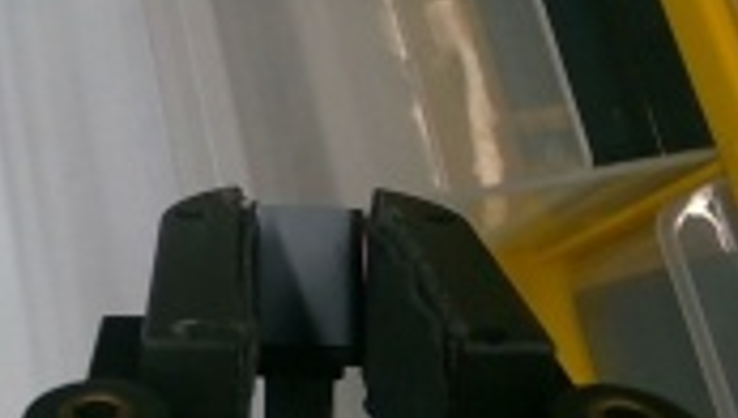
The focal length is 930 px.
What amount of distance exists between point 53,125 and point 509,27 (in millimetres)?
136

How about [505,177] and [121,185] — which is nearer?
[505,177]

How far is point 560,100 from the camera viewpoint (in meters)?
0.20

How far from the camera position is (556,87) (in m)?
0.20

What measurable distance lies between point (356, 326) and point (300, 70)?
20.4 centimetres

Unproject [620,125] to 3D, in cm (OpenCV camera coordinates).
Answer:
(7.1, -2.4, 28.4)

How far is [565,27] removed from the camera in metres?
0.29

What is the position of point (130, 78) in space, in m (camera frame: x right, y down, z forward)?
(-0.073, -0.040, 0.275)

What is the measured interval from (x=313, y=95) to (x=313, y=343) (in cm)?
20.3

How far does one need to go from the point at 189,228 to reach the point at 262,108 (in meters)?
0.20

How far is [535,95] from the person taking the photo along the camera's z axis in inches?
8.05

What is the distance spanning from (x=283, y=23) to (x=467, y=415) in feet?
0.77

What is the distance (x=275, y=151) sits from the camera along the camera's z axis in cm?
28.1

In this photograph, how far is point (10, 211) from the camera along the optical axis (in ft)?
0.84

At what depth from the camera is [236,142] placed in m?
0.17

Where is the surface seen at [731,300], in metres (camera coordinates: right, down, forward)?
(0.067, 0.017, 0.189)

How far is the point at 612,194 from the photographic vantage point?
0.20 m

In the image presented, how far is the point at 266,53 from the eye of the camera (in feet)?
0.95

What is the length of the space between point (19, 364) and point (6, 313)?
1.5 cm
